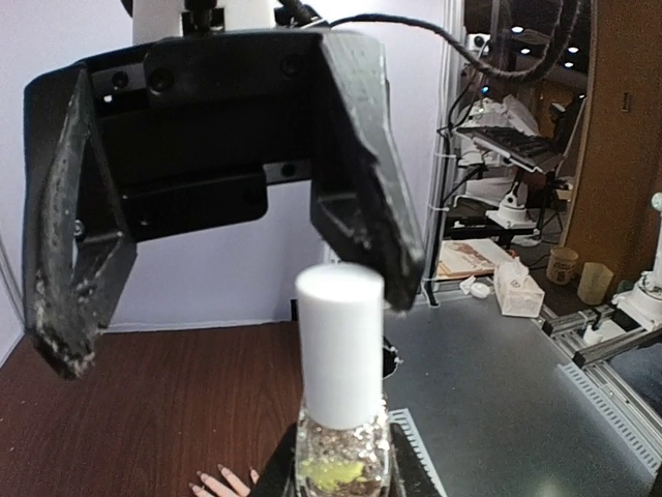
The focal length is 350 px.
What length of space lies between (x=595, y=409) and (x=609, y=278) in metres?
2.177

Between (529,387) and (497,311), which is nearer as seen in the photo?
(529,387)

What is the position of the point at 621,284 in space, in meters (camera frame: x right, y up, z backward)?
(2.073, -0.184, -1.984)

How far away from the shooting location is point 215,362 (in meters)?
0.593

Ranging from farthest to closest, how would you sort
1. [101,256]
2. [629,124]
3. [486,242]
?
[629,124]
[486,242]
[101,256]

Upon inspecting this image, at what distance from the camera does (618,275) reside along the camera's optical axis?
2.004 meters

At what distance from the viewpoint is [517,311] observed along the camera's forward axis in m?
0.716

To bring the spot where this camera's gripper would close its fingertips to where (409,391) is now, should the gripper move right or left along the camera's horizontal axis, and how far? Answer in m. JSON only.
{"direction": "right", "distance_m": 0.113}

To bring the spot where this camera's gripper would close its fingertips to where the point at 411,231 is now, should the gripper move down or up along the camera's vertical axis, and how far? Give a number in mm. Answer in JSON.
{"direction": "up", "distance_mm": 58}

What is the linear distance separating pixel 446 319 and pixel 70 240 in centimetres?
73.5

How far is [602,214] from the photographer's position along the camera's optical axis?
215.5 centimetres

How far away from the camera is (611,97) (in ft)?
6.105

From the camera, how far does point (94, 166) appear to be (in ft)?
0.264

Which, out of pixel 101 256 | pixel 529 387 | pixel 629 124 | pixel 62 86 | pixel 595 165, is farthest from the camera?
pixel 595 165

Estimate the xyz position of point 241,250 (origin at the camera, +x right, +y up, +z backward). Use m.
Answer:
(-0.199, 0.018, -0.687)

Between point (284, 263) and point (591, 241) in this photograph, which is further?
point (591, 241)

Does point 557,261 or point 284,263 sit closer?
point 284,263

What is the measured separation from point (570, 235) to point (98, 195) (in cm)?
316.3

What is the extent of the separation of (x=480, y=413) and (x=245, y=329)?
474 millimetres

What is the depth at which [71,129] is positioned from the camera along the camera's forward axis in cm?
6.3

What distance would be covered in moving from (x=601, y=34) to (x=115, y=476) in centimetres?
340.9

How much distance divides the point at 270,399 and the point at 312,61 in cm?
52.5

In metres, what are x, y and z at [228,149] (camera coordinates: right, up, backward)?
(-0.038, 0.038, -0.111)

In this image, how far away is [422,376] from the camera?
1.880ft

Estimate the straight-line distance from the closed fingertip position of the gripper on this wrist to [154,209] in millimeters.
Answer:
98

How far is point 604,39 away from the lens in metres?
1.760

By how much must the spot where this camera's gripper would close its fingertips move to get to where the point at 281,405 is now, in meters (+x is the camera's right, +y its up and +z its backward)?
(-0.093, -0.179, -0.422)
